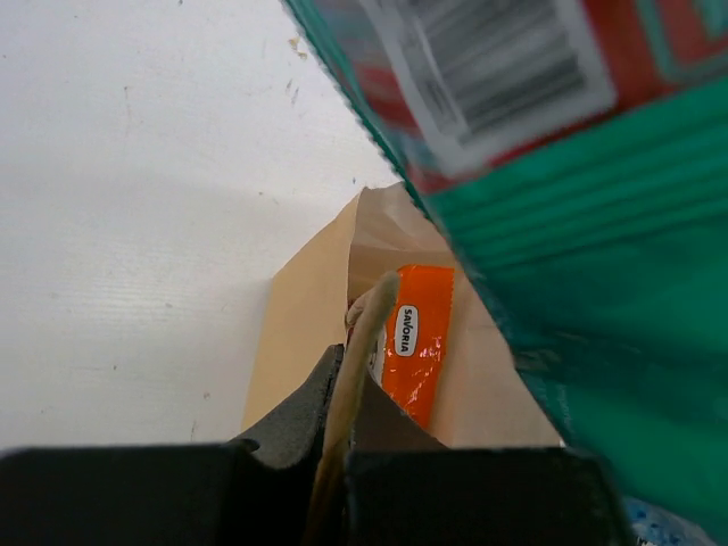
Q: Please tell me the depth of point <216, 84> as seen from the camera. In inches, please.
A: That's 13.8in.
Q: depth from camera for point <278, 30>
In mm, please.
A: Somewhere near 378mm.
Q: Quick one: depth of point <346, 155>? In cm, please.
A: Roughly 37.5cm from the viewpoint.
